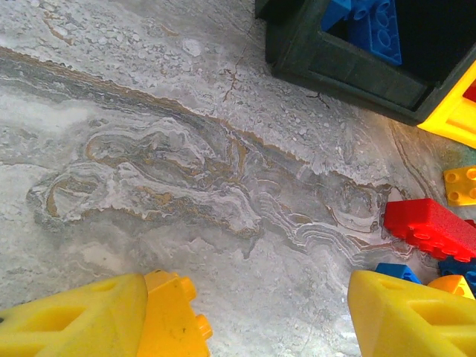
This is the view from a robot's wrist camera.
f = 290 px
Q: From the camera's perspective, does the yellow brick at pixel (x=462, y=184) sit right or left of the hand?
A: right
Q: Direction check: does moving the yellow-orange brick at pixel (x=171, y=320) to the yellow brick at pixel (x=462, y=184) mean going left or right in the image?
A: right
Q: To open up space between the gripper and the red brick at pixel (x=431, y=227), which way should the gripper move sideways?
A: left
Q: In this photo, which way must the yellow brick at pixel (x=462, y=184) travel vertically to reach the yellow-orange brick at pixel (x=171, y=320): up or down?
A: down
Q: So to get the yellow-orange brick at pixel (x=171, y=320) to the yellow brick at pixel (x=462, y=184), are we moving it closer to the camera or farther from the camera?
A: farther
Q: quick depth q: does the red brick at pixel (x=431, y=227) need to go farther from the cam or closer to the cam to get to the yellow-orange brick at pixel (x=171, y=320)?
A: closer
